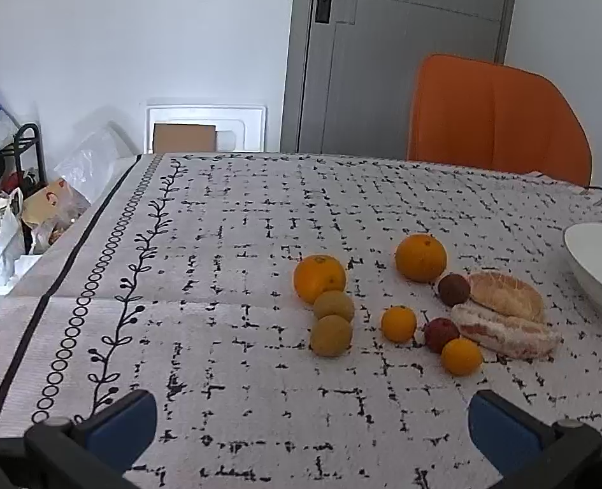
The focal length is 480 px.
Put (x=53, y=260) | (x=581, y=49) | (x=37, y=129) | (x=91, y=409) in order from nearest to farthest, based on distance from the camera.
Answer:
1. (x=91, y=409)
2. (x=53, y=260)
3. (x=581, y=49)
4. (x=37, y=129)

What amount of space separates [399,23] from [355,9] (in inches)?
7.08

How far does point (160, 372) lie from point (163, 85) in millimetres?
1657

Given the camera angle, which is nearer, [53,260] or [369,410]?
[369,410]

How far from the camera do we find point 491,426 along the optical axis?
0.359 feet

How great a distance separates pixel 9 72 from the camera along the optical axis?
5.153 feet

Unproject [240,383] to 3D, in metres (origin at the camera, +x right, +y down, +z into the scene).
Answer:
(-0.035, 0.080, 0.265)

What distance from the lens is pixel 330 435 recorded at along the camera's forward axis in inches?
9.33

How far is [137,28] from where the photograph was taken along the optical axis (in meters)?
1.59

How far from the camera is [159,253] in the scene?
0.38 meters

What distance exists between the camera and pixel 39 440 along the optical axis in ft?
0.25

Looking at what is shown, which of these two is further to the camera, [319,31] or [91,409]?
[319,31]

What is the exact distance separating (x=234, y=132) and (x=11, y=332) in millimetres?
1600

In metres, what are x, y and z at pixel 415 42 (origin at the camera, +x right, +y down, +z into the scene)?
(0.438, -0.801, 1.708)

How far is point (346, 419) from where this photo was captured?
0.25 m

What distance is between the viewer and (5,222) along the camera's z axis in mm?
1399

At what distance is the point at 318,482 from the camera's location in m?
0.21

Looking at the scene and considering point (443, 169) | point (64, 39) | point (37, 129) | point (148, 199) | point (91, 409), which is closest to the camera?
point (91, 409)

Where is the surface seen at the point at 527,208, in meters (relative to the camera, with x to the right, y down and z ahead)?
(0.288, -0.050, 0.557)

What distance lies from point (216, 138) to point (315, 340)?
1615mm

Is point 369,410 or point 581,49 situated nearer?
point 369,410

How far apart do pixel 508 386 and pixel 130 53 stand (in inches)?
69.57

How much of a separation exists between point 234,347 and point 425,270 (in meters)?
0.17
